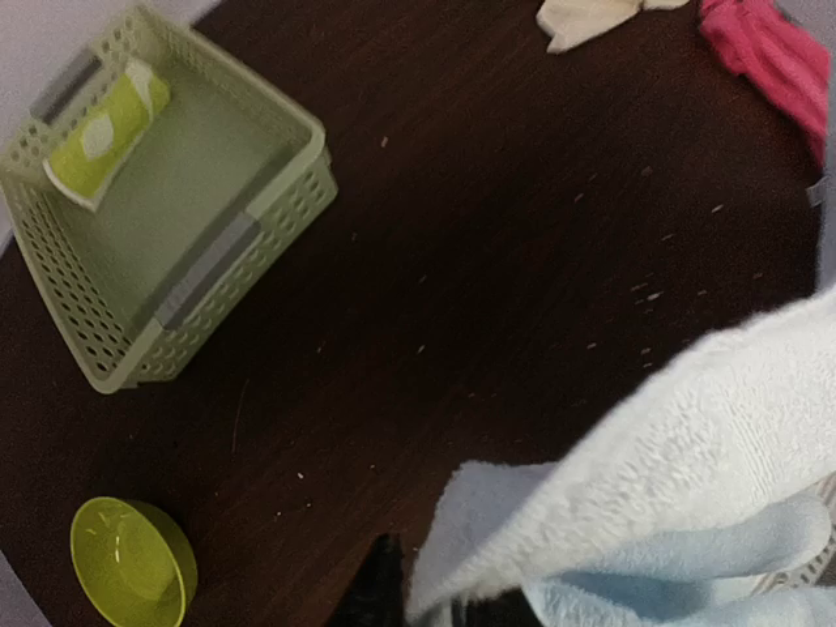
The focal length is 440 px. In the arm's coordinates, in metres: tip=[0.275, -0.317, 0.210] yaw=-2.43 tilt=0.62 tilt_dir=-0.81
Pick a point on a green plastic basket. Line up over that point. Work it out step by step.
Green plastic basket: at (227, 176)
Spot straight below the gripper: (443, 461)
Offset right in the image ≈ -0.172 m
Offset up in the image ≈ 0.211 m
Image right, in the arm's axes = (cos(yaw), sin(yaw)) = (cos(-2.43), sin(-2.43)) = (-0.757, -0.653)
Image up, in the arm's axes = (-sin(yaw), cos(yaw)) = (0.653, -0.757)
Move = offset right * image right + offset up * image up = -0.172 * (-0.757, -0.653) + 0.211 * (0.653, -0.757) = (0.268, -0.047) m
New position = tip + move = (0.275, -0.317) + (0.268, -0.047) = (0.543, -0.364) m
Distance to move = sqrt(0.268^2 + (-0.047)^2) = 0.272 m
Lined up already (within 0.02 m)? 0.272 >= 0.02, so no
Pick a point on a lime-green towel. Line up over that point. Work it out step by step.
Lime-green towel: at (82, 166)
Spot straight below the gripper: (443, 461)
Offset right in the image ≈ -0.308 m
Offset up in the image ≈ 0.221 m
Image right, in the arm's axes = (cos(yaw), sin(yaw)) = (cos(-2.43), sin(-2.43)) = (-0.757, -0.653)
Image up, in the arm's axes = (-sin(yaw), cos(yaw)) = (0.653, -0.757)
Move = offset right * image right + offset up * image up = -0.308 * (-0.757, -0.653) + 0.221 * (0.653, -0.757) = (0.377, 0.034) m
New position = tip + move = (0.275, -0.317) + (0.377, 0.034) = (0.652, -0.283) m
Distance to move = sqrt(0.377^2 + 0.034^2) = 0.379 m
Lined up already (within 0.02 m)? 0.379 >= 0.02, so no
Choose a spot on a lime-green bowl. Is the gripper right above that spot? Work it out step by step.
Lime-green bowl: at (135, 564)
Spot straight below the gripper: (443, 461)
Offset right in the image ≈ -0.246 m
Offset up in the image ≈ -0.106 m
Image right, in the arm's axes = (cos(yaw), sin(yaw)) = (cos(-2.43), sin(-2.43)) = (-0.757, -0.653)
Image up, in the arm's axes = (-sin(yaw), cos(yaw)) = (0.653, -0.757)
Move = offset right * image right + offset up * image up = -0.246 * (-0.757, -0.653) + (-0.106) * (0.653, -0.757) = (0.117, 0.241) m
New position = tip + move = (0.275, -0.317) + (0.117, 0.241) = (0.392, -0.076) m
Distance to move = sqrt(0.117^2 + 0.241^2) = 0.268 m
Lined up (within 0.02 m)? 0.268 >= 0.02, so no
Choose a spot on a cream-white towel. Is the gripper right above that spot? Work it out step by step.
Cream-white towel: at (572, 22)
Spot straight below the gripper: (443, 461)
Offset right in the image ≈ 0.118 m
Offset up in the image ≈ 0.365 m
Image right, in the arm's axes = (cos(yaw), sin(yaw)) = (cos(-2.43), sin(-2.43)) = (-0.757, -0.653)
Image up, in the arm's axes = (-sin(yaw), cos(yaw)) = (0.653, -0.757)
Move = offset right * image right + offset up * image up = 0.118 * (-0.757, -0.653) + 0.365 * (0.653, -0.757) = (0.149, -0.353) m
New position = tip + move = (0.275, -0.317) + (0.149, -0.353) = (0.424, -0.670) m
Distance to move = sqrt(0.149^2 + (-0.353)^2) = 0.383 m
Lined up (within 0.02 m)? 0.383 >= 0.02, so no
